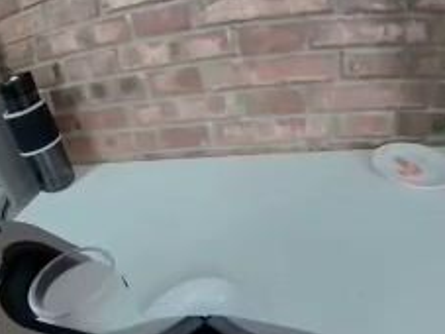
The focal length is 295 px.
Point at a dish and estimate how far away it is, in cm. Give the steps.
Pixel: (193, 301)
Endpoints: (157, 298), (237, 295)
Size in the image = sqrt((237 - 157)**2 + (298 - 295)**2) = 80 px
Physical size ~ 9.2 cm
Distance from the camera = focal length * physical size / size in the image = 295 * 9.2 / 80 = 33.9 cm
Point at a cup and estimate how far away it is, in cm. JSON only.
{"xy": [50, 282], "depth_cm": 16.3}
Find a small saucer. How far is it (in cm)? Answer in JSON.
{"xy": [410, 168], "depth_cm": 45.9}
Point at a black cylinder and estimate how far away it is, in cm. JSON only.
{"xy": [36, 132], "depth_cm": 52.8}
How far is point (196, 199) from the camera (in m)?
0.504
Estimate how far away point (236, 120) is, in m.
0.566
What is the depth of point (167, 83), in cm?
54.8
